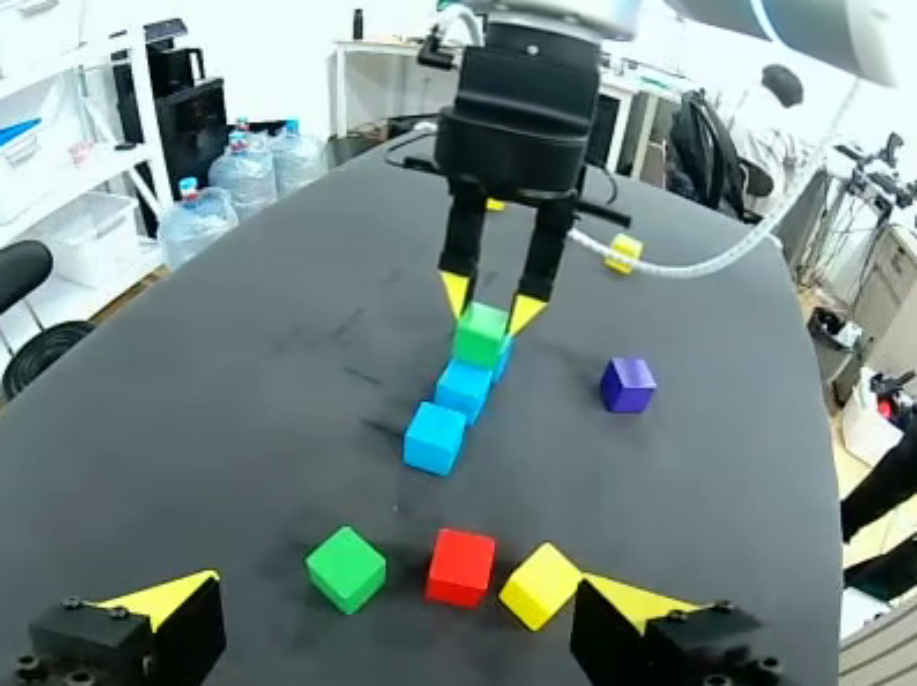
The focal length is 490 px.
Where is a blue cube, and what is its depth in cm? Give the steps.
Position in the image: (433, 437)
Opposite edges: (425, 468), (442, 406)
Size in the image = sqrt((442 - 425)**2 + (468 - 406)**2) = 64 px
Physical size ~ 4.0 cm
Depth = focal length * physical size / size in the image = 490 * 4.0 / 64 = 30.6 cm
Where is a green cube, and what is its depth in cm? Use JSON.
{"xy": [345, 567], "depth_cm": 23.3}
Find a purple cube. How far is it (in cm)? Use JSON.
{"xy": [629, 382], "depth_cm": 32.6}
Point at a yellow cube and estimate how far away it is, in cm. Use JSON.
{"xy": [541, 587], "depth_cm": 22.5}
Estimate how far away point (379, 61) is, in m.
2.72
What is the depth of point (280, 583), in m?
0.25
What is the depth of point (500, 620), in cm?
24.3
